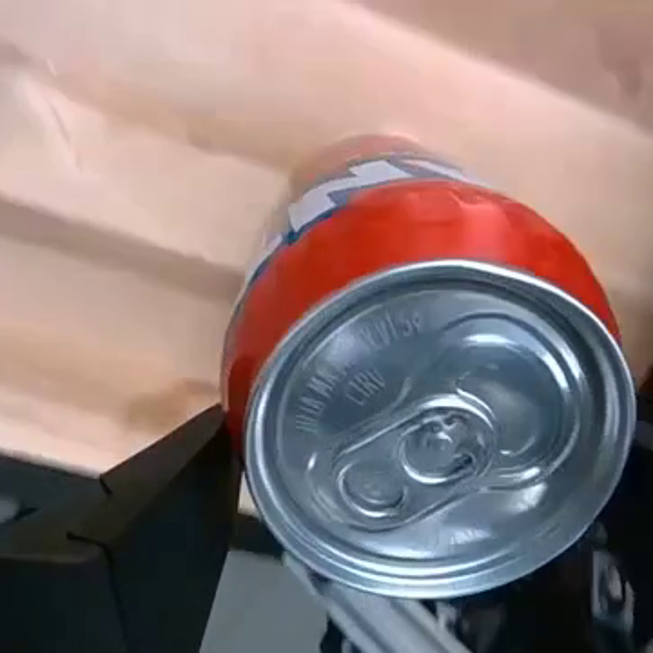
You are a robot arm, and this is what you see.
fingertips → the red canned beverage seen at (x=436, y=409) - 0.027 m.
